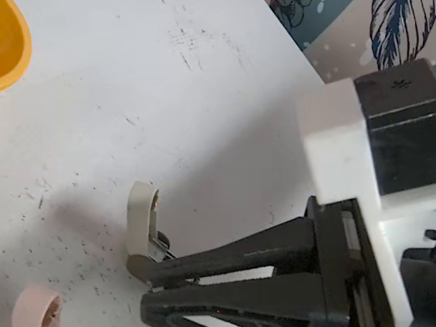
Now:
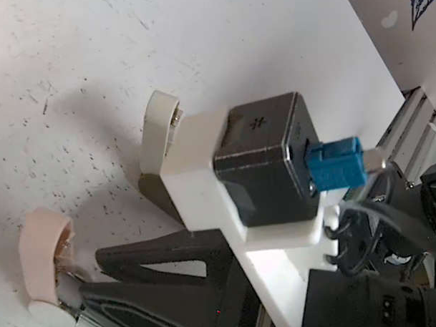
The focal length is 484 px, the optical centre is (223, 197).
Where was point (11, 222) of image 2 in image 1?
[9, 306]
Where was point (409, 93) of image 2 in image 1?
hidden
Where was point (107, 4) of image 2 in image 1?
[95, 107]
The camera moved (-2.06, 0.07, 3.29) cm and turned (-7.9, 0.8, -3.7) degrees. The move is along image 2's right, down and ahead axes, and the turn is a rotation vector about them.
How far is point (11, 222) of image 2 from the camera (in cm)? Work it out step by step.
Match in image 1: (9, 306)
Lens distortion: small, but non-square pixels can throw off triangulation
Estimated depth ≈ 26.8 cm
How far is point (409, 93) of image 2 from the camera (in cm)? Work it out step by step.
Match in image 1: hidden, so can't triangulate
Estimated depth ≈ 74.5 cm
